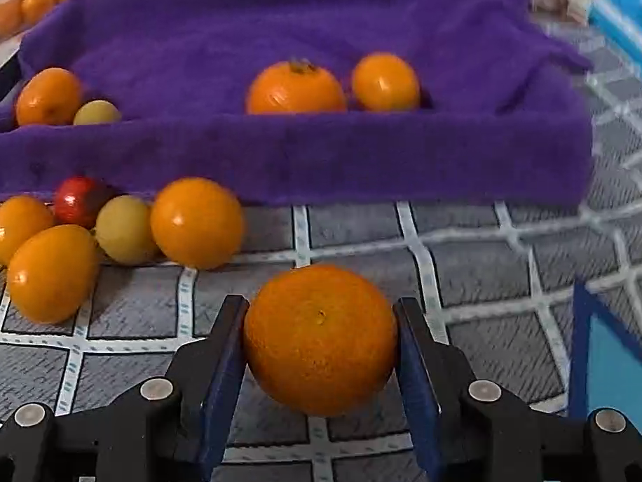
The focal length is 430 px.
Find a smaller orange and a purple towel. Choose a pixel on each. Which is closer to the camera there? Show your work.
Smaller orange: pixel (384, 83), depth ≈ 19.1 cm
Purple towel: pixel (178, 51), depth ≈ 26.9 cm
Comparison: 19.1 < 26.9
Answer: smaller orange
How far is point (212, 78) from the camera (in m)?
0.24
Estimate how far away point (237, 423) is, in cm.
11.3
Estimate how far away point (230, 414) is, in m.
0.08
